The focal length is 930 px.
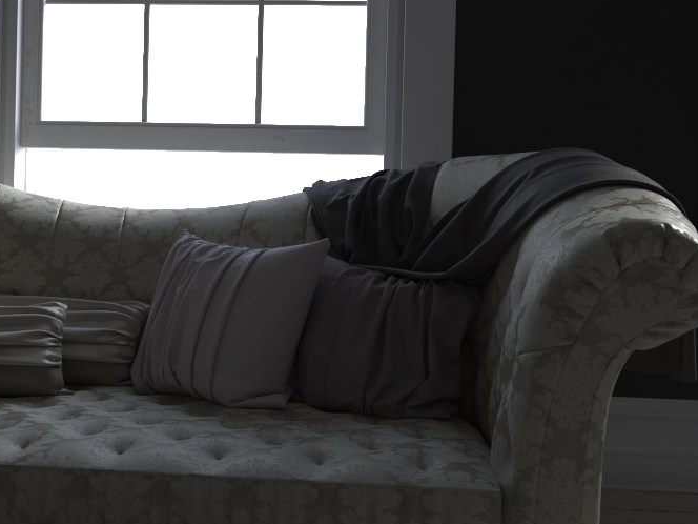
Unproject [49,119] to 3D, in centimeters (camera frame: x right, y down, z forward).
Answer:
(-113, -54, 346)

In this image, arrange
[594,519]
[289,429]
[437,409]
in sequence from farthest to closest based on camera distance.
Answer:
[437,409] > [289,429] > [594,519]

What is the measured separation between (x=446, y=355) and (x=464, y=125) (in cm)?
131

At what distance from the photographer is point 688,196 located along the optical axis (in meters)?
3.40

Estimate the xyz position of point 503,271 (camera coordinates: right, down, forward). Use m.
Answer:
(0.37, 0.02, 2.28)

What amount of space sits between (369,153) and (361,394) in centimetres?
130

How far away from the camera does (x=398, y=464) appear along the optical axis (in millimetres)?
1892

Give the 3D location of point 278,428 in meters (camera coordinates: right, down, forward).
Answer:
(-0.16, 0.38, 2.12)

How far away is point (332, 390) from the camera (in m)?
2.34

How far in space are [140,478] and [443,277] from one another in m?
0.91

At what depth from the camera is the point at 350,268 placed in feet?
8.23

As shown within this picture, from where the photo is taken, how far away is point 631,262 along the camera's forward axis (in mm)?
1750

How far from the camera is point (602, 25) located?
3.39 meters

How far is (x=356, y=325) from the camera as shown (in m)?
2.38

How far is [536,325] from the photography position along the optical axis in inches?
71.5

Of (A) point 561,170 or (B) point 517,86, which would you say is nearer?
(A) point 561,170

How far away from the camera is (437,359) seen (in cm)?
230

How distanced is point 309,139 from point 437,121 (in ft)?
1.54

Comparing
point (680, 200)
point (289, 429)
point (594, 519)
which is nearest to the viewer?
point (594, 519)

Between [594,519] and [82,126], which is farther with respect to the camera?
[82,126]

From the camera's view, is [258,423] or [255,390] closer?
[258,423]

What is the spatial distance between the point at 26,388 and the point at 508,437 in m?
1.24

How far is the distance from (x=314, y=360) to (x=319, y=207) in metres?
0.56
